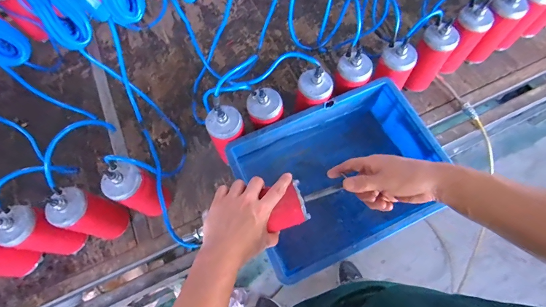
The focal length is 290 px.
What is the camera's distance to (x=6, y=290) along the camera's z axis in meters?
0.65

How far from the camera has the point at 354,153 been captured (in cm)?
71.6

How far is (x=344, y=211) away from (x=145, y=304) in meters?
1.01

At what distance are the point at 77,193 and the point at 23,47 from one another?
0.27 metres

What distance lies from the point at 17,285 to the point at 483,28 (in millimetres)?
1211

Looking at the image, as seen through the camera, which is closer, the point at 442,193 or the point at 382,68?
the point at 442,193

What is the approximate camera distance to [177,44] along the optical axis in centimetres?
89.6

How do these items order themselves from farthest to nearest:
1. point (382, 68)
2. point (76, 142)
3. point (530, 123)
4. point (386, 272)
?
point (530, 123) → point (386, 272) → point (76, 142) → point (382, 68)

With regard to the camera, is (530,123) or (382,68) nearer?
(382,68)

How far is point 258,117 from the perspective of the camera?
61.3 centimetres

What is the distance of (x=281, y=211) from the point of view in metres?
0.50

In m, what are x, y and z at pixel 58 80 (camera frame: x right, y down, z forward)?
(-0.650, -0.221, 0.879)

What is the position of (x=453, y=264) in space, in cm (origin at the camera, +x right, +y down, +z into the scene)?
(81.5, 50.2, 131.0)

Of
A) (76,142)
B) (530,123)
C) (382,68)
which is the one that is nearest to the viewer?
(382,68)

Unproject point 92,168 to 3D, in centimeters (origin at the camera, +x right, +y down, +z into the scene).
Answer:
(-47.8, 4.0, 76.5)

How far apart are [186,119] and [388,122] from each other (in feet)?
1.72

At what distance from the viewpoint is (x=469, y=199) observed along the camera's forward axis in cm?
41.2

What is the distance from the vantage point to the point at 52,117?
84.1 cm

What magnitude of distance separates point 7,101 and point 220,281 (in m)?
0.83

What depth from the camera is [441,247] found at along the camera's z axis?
52.13 inches

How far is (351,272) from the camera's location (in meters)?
1.29

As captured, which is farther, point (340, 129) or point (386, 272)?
point (386, 272)

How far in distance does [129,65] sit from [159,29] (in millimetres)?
170
